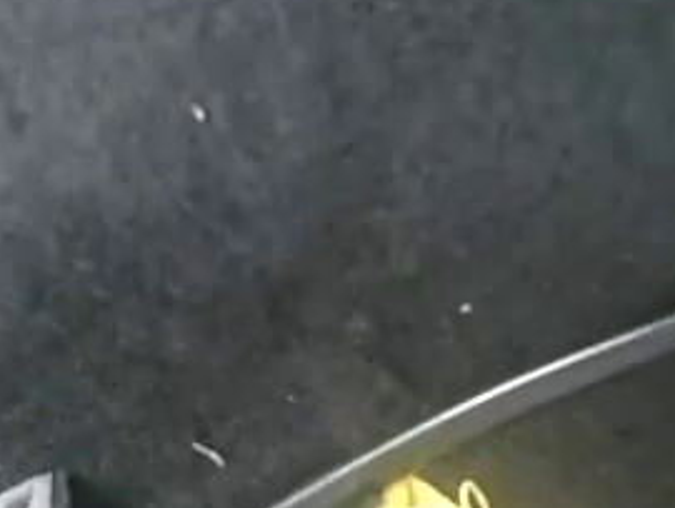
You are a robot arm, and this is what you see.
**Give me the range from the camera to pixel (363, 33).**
~11 cm

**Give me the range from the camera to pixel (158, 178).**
~11 cm

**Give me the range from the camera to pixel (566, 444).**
~12 cm

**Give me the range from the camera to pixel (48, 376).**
~11 cm

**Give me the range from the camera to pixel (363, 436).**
~12 cm

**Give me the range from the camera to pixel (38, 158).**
~10 cm

